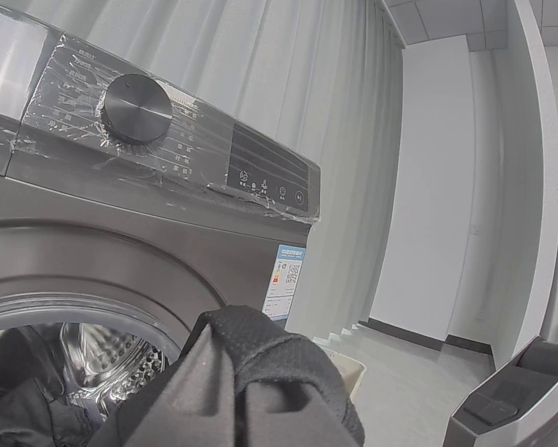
### Which object lies further away from the lens, the spot at <321, 239> or the spot at <42, 169>?
The spot at <321, 239>

### So how far away from us is the spot at <402, 260> in this picture?
About 2.34 meters

### I want to know how far the spot at <421, 331> is from the camera.
About 2.17 meters

